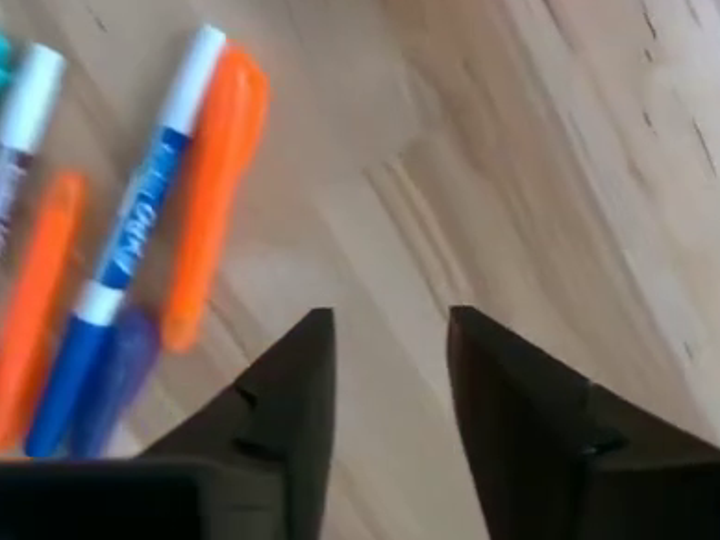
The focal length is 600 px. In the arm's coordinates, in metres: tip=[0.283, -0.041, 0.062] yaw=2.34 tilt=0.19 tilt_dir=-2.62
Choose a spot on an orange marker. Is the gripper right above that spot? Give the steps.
Orange marker: pixel (210, 200)
Where the gripper would land: (363, 247)
Error right in the image ~ -0.045 m
Error up in the image ~ 0.016 m
Image right, in the arm's axes = (cos(yaw), sin(yaw)) = (cos(2.34), sin(2.34)) = (-0.696, 0.718)
Image up, in the arm's axes = (-sin(yaw), cos(yaw)) = (-0.718, -0.696)
Move = error right * image right + error up * image up = -0.045 * (-0.696, 0.718) + 0.016 * (-0.718, -0.696) = (0.020, -0.043) m
New position = tip + move = (0.283, -0.041) + (0.020, -0.043) = (0.303, -0.084) m
Distance to move = sqrt(0.020**2 + (-0.043)**2) = 0.047 m
Lined up (within 0.02 m)? 0.047 >= 0.02, so no
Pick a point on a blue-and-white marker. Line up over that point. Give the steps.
Blue-and-white marker: pixel (148, 209)
Where the gripper would land: (363, 247)
Error right in the image ~ -0.061 m
Error up in the image ~ 0.013 m
Image right, in the arm's axes = (cos(yaw), sin(yaw)) = (cos(2.34), sin(2.34)) = (-0.696, 0.718)
Image up, in the arm's axes = (-sin(yaw), cos(yaw)) = (-0.718, -0.696)
Move = error right * image right + error up * image up = -0.061 * (-0.696, 0.718) + 0.013 * (-0.718, -0.696) = (0.033, -0.053) m
New position = tip + move = (0.283, -0.041) + (0.033, -0.053) = (0.316, -0.094) m
Distance to move = sqrt(0.033**2 + (-0.053)**2) = 0.062 m
Lined up before moving (within 0.02 m)? 0.062 >= 0.02, so no
